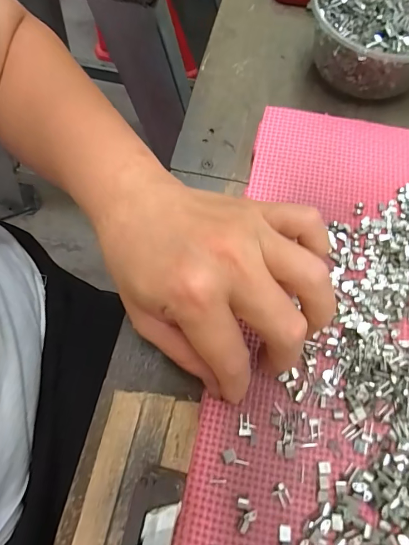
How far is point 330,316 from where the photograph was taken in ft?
0.548

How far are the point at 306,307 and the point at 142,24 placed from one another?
532 mm

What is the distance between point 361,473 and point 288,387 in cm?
5.4

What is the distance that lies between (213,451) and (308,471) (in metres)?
0.050

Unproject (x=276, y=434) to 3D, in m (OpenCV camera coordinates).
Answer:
(0.039, 0.087, 0.205)

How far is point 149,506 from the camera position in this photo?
181 mm

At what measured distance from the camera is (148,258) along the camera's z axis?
169 millimetres

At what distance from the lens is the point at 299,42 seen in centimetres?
31.6

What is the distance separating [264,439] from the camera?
8.06 inches

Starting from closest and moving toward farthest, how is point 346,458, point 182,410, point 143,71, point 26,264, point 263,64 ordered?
point 346,458 → point 182,410 → point 263,64 → point 26,264 → point 143,71

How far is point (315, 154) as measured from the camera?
0.265 meters

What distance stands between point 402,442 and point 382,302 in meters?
0.076

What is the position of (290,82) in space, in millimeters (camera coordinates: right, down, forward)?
(76, -167, 312)

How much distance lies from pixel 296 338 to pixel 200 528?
0.111m

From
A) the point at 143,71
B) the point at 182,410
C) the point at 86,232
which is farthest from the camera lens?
the point at 86,232

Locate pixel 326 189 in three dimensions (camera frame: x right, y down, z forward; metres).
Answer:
(0.086, -0.059, 0.254)

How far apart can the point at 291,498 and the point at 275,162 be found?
0.207 meters

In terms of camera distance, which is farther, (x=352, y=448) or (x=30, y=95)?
(x=30, y=95)

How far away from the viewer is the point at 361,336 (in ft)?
0.712

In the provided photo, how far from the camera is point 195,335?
165 mm

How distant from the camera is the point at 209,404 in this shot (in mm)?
212

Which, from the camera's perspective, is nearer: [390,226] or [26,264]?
[390,226]
